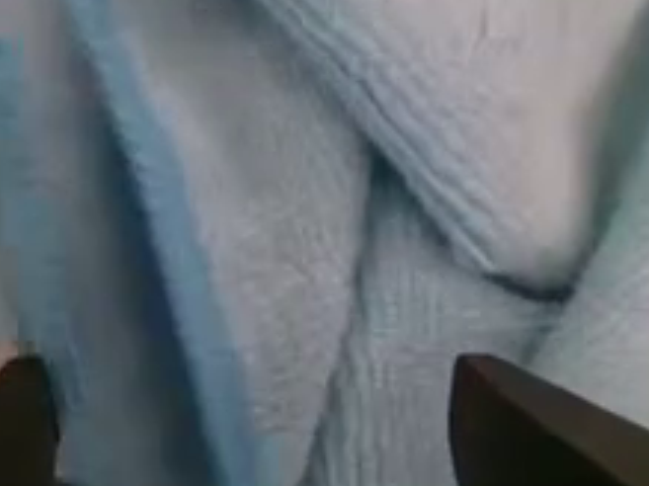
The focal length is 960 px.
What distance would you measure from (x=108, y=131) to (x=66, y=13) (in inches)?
0.60

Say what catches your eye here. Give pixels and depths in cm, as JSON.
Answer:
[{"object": "blue towel", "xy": [457, 81], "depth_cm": 13.4}]

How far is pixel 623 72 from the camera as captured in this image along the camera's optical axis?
0.16 meters

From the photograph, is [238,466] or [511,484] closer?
[511,484]

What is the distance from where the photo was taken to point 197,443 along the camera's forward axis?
121mm

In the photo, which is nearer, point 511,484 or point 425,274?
point 511,484

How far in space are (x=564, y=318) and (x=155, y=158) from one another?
66mm

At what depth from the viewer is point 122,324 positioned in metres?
0.12

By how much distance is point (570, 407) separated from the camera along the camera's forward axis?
0.311 feet

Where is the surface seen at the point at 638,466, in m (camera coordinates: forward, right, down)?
(0.082, 0.025, 0.018)

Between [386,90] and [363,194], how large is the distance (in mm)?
14

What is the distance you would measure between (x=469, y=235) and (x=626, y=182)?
0.107 feet

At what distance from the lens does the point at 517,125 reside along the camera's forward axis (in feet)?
0.46

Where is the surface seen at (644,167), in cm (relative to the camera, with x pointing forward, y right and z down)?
(15.6, 4.7, -1.1)

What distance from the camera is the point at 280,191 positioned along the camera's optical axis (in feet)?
0.41

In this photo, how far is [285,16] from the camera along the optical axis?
0.400 ft

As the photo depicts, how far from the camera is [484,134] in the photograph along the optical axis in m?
0.14
